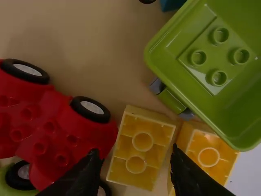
### pointing line of jaws within 2 centimeters of the yellow block @ (143, 143)
(A) Yes
(B) No
(A)

### How far ahead along the tool axis is the yellow block @ (143, 143) from the TCP, in centimeters?
0.6 centimeters

